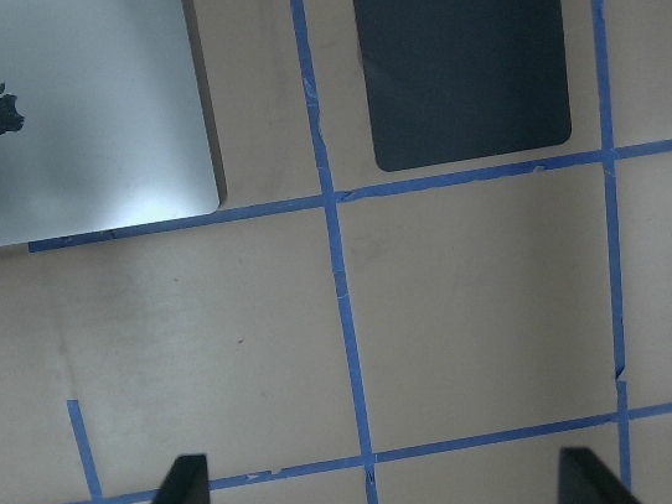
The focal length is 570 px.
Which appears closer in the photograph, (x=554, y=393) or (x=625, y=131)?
(x=625, y=131)

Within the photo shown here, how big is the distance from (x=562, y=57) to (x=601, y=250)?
0.167m

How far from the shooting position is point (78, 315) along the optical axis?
1.596 ft

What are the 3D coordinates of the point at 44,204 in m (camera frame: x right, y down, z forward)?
(-0.233, -0.038, 0.460)

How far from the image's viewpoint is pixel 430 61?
1.502ft

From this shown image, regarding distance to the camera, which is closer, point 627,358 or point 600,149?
point 600,149

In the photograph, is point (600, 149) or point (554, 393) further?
point (554, 393)

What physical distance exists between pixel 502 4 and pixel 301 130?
0.188m

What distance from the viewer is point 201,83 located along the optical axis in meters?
0.451

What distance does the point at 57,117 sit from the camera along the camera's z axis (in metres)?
0.448

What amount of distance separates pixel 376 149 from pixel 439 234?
9.0cm

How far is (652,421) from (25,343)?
0.567m

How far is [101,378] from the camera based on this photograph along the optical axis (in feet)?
1.633

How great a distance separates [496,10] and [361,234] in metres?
0.209

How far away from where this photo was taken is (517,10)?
1.487ft

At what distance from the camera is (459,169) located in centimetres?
47.7

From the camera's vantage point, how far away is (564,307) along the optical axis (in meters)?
0.504

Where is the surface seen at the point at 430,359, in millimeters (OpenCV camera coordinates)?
(84, 96, 508)

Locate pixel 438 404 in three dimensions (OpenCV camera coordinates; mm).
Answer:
(92, 138, 516)

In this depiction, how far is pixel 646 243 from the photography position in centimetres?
49.6
